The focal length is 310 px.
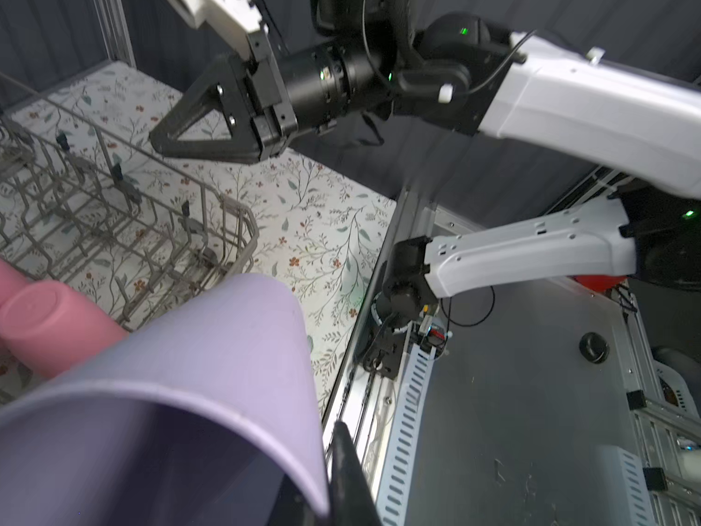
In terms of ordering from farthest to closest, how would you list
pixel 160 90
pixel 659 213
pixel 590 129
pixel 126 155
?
pixel 160 90, pixel 126 155, pixel 659 213, pixel 590 129

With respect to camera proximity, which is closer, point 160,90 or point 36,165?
point 36,165

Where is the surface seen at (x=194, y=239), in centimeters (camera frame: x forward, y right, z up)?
(49.6, -26.2, 3.6)

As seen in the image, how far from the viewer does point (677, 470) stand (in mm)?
566

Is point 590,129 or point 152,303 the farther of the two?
point 152,303

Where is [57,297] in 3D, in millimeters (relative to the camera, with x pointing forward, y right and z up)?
(262, -270, -30)

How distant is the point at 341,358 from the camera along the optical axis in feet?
1.553

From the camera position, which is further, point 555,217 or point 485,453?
point 485,453

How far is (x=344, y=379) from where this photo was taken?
45.9 centimetres

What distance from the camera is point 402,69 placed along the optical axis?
0.799 feet

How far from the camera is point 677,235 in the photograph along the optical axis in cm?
28.3

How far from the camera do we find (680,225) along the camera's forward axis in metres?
0.281

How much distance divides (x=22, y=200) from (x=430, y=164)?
718mm

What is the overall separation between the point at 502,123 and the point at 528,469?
0.462 m

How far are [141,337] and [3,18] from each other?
0.779m

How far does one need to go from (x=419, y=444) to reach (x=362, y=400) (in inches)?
3.68

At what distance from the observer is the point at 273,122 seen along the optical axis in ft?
0.734

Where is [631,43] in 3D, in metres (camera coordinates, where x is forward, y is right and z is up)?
(0.465, 0.382, 0.282)

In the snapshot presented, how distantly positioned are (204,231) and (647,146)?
1.512 ft

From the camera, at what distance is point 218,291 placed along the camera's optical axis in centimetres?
12.8

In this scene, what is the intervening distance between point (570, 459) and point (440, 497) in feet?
0.776

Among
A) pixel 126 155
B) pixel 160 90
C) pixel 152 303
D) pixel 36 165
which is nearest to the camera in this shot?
pixel 152 303

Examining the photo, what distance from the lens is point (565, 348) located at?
0.627 metres
